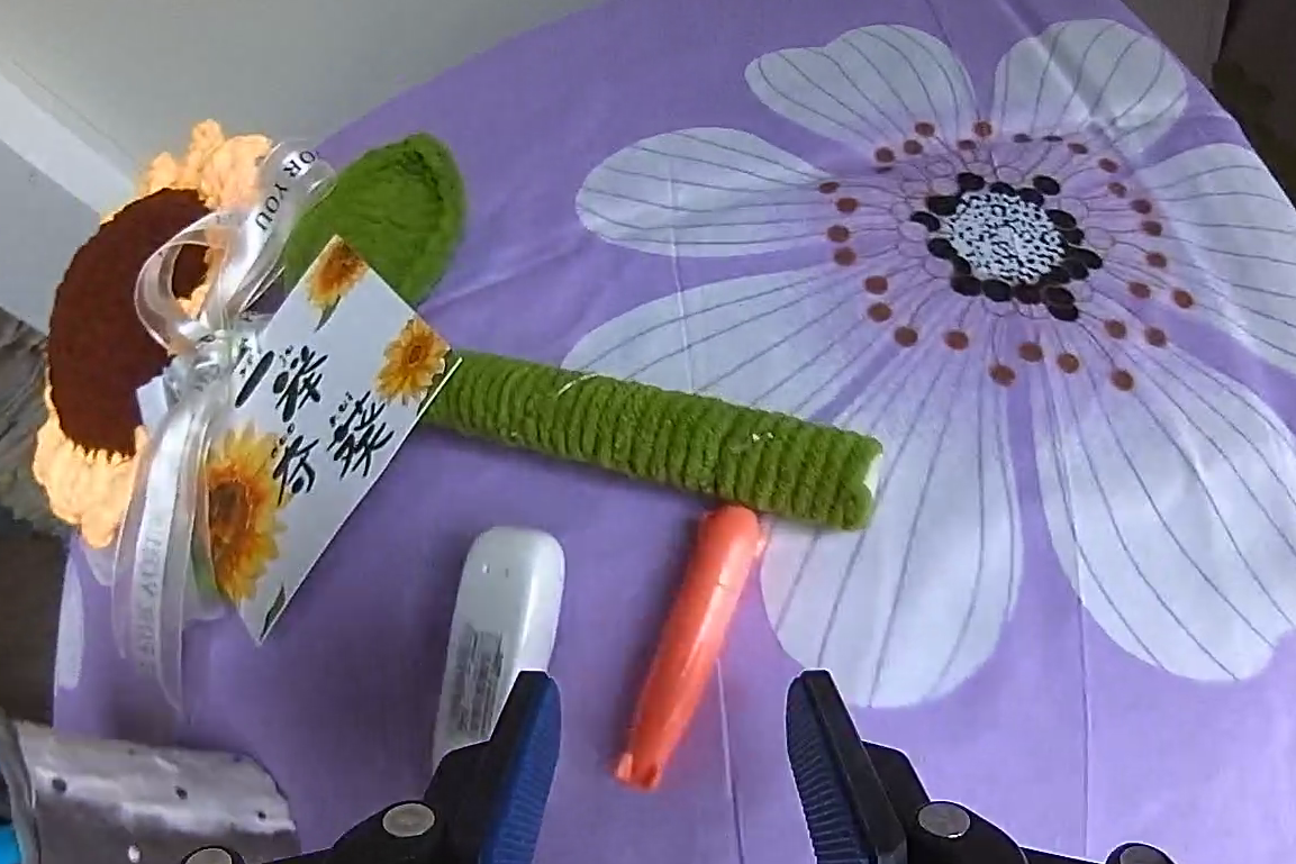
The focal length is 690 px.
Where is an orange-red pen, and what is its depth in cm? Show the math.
Position in the image: (728, 539)
Endpoints: (640, 788), (742, 507)
Size in the image = sqrt((742 - 640)^2 + (788 - 507)^2) = 299 px
True size: about 6.8 cm
Depth = focal length * true size / size in the image = 690 * 6.8 / 299 = 15.7 cm
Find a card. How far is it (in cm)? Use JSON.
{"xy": [341, 372], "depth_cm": 19.0}
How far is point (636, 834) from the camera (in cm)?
15.0
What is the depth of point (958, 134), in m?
0.180
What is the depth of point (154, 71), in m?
0.376
